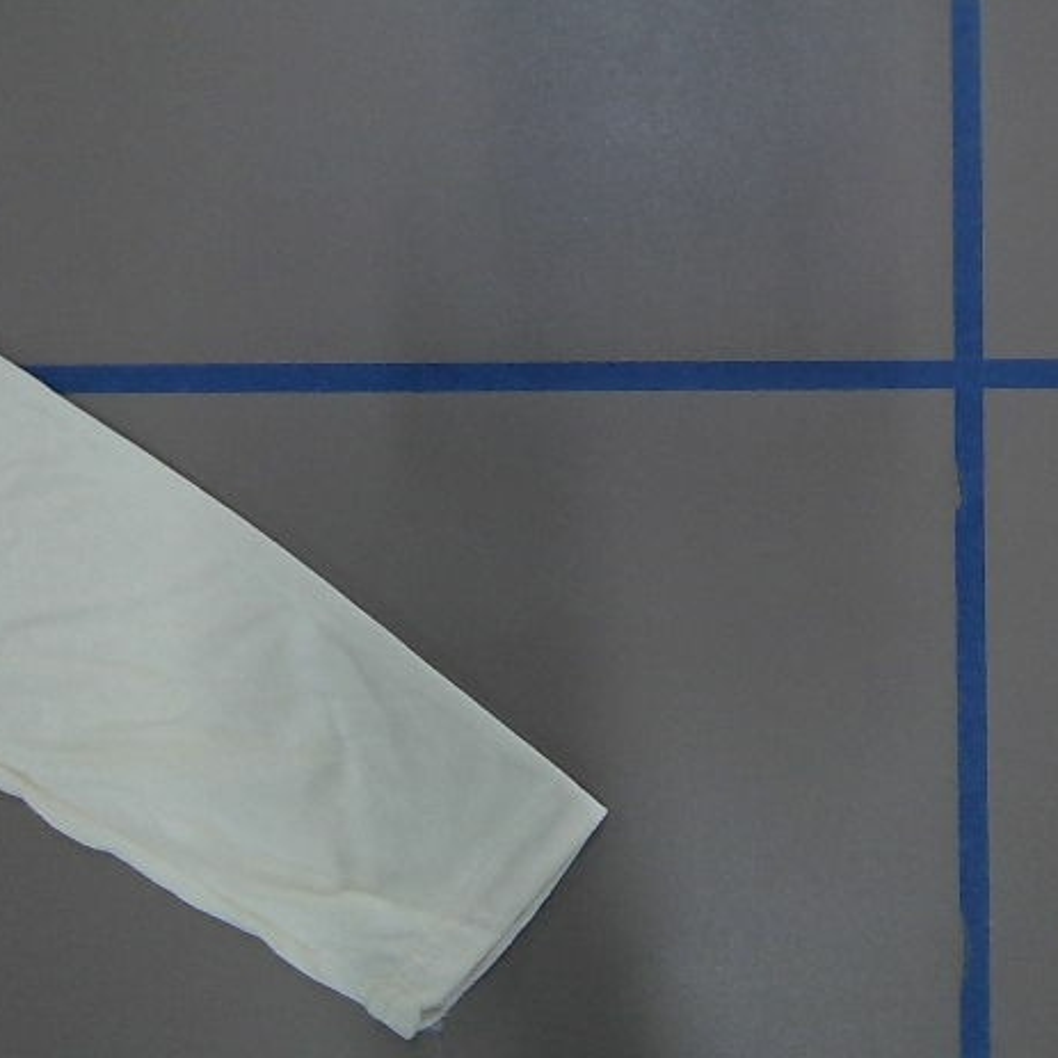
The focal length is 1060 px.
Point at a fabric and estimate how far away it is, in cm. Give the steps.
Pixel: (131, 663)
Endpoints: (73, 838), (268, 542)
Apparent span = √((268 - 73)² + (838 - 542)²) = 354 px
Physical span ≈ 11.9 cm
Depth = focal length × physical span / apparent span = 1060 × 11.9 / 354 = 35.6 cm
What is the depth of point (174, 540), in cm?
36.0
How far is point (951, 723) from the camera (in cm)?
35.4
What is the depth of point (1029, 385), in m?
0.357
